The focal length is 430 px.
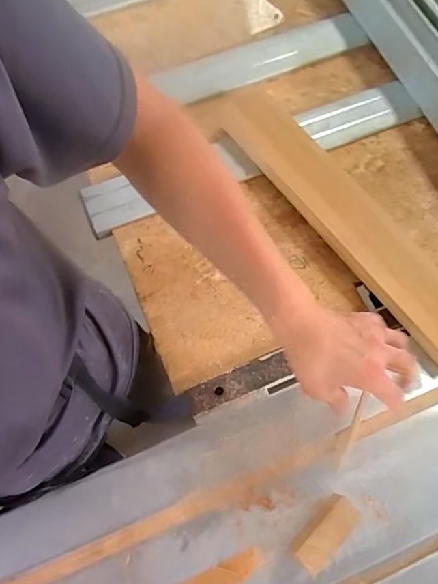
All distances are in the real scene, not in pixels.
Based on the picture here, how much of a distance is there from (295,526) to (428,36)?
0.708 metres

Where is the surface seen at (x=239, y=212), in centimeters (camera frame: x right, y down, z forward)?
(1.8, -6.9, 38.8)

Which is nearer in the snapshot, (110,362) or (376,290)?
(110,362)

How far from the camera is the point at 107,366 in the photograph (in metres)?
0.501

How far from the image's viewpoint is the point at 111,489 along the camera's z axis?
0.503 meters

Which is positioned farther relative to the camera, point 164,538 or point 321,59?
point 321,59

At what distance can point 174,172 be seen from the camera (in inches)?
15.38

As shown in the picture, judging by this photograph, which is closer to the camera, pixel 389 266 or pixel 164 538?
pixel 164 538

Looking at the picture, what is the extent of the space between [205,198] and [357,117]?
0.441m

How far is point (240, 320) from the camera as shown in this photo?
59.5cm

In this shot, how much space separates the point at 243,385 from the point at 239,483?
118 mm

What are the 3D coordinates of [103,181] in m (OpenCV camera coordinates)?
(-0.175, -0.165, 0.679)

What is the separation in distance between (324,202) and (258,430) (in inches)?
12.73

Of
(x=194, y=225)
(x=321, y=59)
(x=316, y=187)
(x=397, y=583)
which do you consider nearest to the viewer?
(x=194, y=225)

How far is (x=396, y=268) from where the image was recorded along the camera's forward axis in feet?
1.873

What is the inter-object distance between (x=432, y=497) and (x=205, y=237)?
0.395 metres

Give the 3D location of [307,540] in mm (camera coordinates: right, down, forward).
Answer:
(94, 264, 440)

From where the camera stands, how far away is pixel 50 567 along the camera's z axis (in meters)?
0.471

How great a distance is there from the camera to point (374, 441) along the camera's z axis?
514 mm

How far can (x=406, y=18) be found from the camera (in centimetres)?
70.2

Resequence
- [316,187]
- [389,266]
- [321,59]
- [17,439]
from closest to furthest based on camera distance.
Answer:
[17,439], [389,266], [316,187], [321,59]

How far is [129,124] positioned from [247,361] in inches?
12.72

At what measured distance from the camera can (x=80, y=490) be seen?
0.504 m
